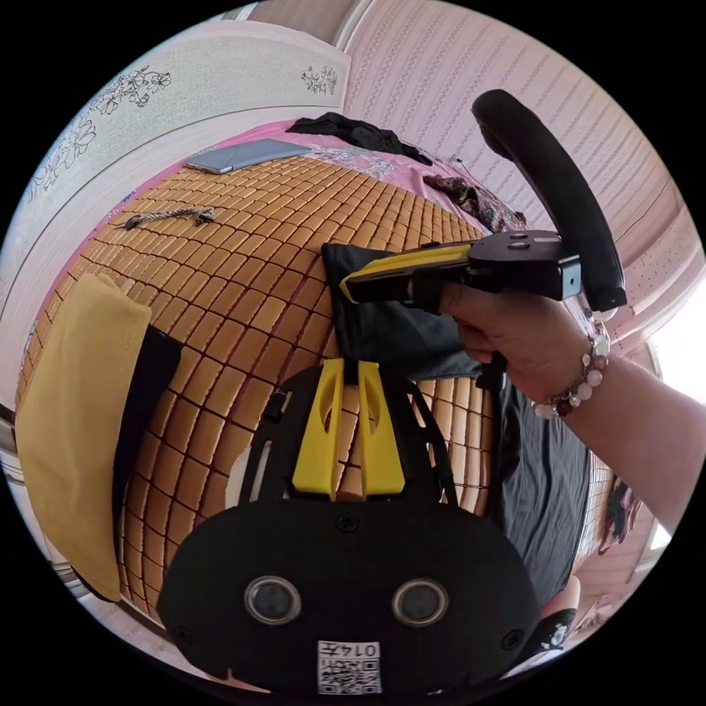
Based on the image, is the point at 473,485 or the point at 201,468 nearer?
the point at 201,468

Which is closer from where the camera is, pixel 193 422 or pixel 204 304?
pixel 193 422

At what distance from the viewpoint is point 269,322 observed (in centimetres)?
17.4

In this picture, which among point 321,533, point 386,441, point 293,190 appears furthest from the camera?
point 293,190

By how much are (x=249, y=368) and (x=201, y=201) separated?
0.991ft

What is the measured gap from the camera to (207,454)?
0.387ft

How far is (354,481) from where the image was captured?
0.489 feet

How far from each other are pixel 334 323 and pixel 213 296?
12.2 cm

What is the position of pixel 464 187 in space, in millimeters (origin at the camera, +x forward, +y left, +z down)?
(473, -347, -555)

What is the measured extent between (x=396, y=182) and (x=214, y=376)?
0.636 m

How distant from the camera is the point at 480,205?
1.587ft

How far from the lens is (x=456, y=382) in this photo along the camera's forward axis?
0.217 m

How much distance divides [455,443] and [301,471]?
17.9 cm

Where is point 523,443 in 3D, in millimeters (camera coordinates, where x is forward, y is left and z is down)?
(211, -223, 111)

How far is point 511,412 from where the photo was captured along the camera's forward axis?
0.219 metres

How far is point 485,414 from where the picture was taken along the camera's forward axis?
214 mm

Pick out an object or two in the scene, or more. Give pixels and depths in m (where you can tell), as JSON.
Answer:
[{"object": "tan cushion", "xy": [73, 412]}, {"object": "bamboo mat", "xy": [243, 243], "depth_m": 0.200}, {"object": "short cord", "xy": [169, 215]}, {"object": "black shirt", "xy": [397, 334]}]

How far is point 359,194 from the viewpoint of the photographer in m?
0.332
